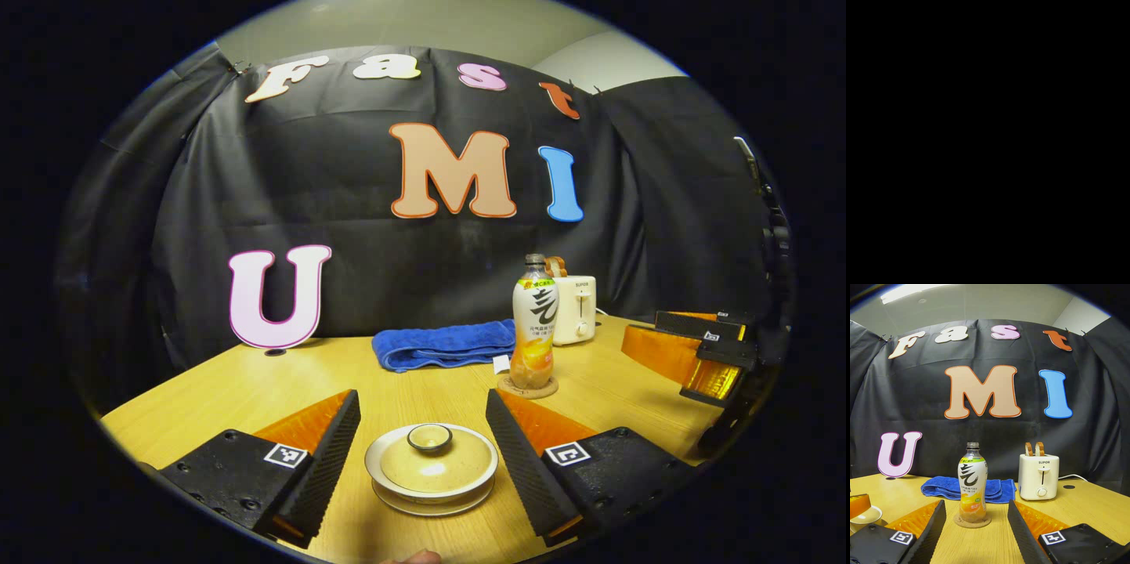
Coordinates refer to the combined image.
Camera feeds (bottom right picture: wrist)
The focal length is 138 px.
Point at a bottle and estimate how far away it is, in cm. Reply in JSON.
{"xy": [972, 484], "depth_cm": 27.0}
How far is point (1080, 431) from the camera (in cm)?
58.4
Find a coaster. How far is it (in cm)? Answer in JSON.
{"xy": [972, 522], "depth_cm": 28.2}
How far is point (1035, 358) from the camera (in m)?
0.607
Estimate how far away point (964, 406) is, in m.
0.668
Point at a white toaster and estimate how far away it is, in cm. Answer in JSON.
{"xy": [1039, 475], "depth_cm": 39.2}
